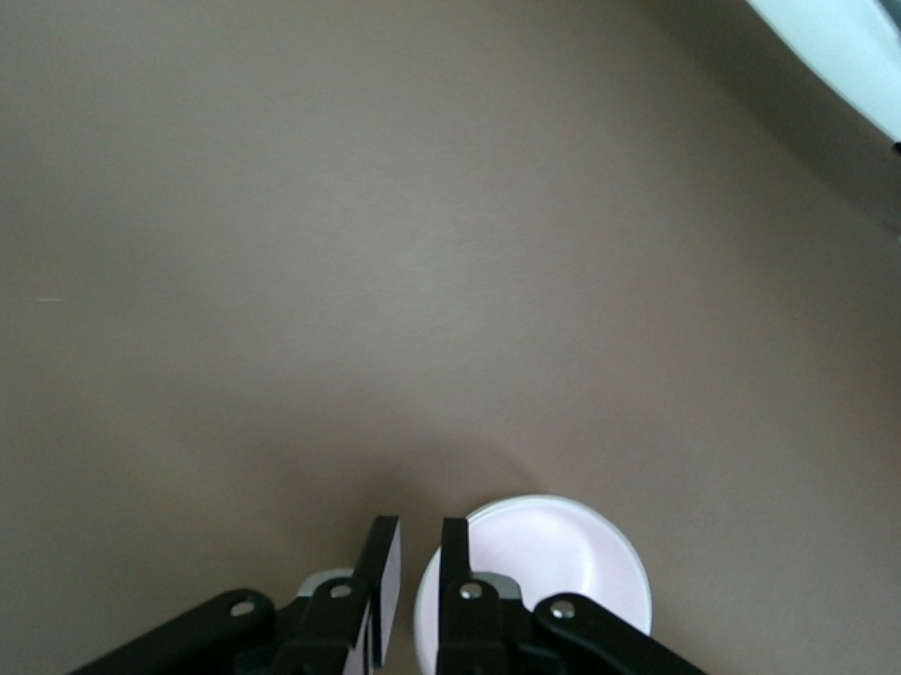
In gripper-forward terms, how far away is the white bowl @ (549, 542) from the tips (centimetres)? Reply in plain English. To be level with the white bowl @ (549, 542), the gripper must still advance 12.0 cm.
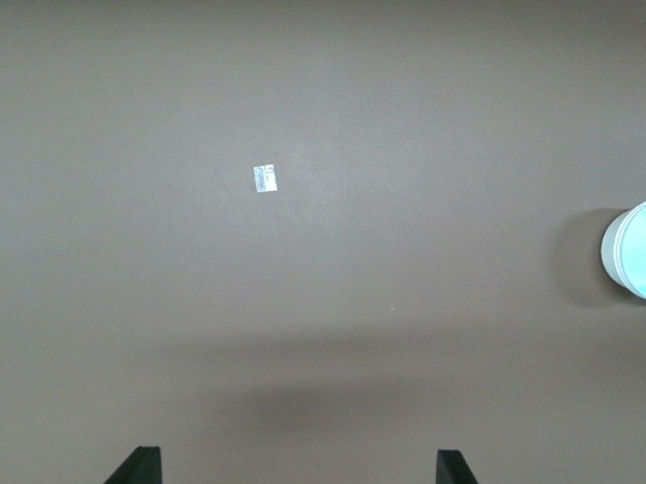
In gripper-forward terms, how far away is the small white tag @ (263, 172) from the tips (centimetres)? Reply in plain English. To be level with the small white tag @ (263, 172), the gripper must still advance 39.3 cm.
